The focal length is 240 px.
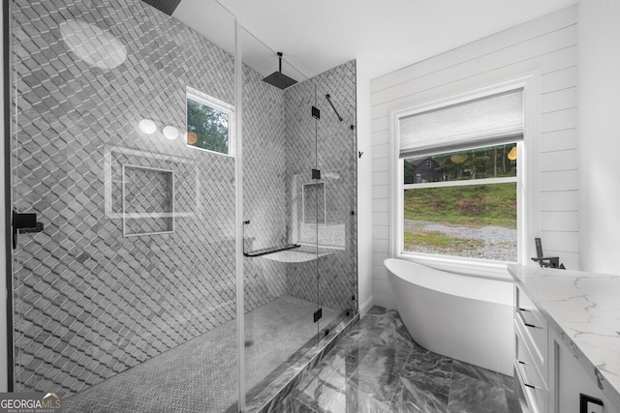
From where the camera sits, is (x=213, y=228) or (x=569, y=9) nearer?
(x=213, y=228)

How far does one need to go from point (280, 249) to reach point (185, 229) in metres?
0.72

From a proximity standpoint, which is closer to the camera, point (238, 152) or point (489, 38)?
point (238, 152)

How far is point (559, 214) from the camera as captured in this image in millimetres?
1969

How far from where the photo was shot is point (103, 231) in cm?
112

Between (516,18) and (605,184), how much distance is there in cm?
161

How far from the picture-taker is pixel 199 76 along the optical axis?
142 centimetres

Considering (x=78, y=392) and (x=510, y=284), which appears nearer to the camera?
(x=78, y=392)

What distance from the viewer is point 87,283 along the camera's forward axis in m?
1.12

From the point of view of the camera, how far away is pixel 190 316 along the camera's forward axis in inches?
55.2

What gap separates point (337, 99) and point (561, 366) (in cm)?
258

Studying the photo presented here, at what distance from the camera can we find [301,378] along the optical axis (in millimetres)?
1695

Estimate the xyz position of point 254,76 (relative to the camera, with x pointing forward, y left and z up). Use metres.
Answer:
(1.70, 0.40, 0.93)

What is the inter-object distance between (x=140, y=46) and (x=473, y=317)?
8.79 feet

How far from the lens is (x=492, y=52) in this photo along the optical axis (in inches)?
89.0

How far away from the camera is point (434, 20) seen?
2.06 metres

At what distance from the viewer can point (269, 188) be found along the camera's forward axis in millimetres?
1784

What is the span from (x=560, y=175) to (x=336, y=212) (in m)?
1.90

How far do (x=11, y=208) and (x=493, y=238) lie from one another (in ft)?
10.9

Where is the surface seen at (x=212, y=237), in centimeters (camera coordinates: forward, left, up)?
(147, 61, -19)

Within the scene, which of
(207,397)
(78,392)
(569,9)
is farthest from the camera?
(569,9)

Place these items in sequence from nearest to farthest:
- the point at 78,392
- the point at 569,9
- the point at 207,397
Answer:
the point at 78,392 → the point at 207,397 → the point at 569,9

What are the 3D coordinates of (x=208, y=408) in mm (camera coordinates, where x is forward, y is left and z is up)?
(1305, 558, -1116)
